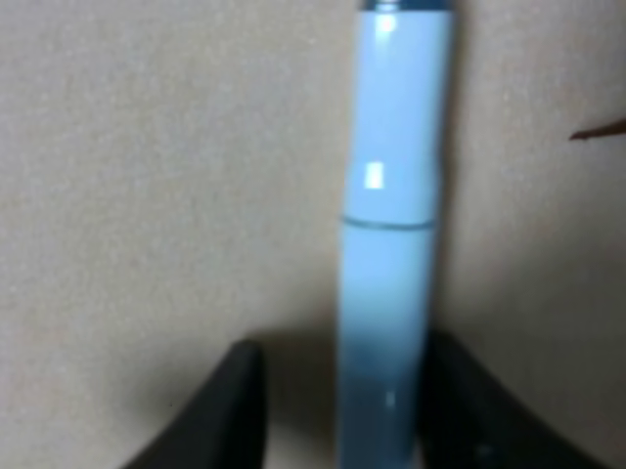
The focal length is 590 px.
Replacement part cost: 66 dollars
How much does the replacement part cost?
66 dollars

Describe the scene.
A light blue, pen-like object runs from the top to the bottom of the view, over a plain tan surface. Two dark, blurry gripper fingers sit on either side of its lower end, and a thin dark pointed shape shows at the right edge.

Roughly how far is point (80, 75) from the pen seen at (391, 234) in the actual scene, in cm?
Around 6.1 centimeters.

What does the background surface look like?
A plain beige or tan surface

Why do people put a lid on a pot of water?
A lid traps heat so the water boils faster.

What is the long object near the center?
It is a slim light blue object that looks like a pen or marker.

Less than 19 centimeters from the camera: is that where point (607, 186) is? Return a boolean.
true

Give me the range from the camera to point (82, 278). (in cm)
The camera is 12.2 centimeters from point (82, 278).

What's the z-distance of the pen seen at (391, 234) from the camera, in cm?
Looks like 10.1 centimeters.

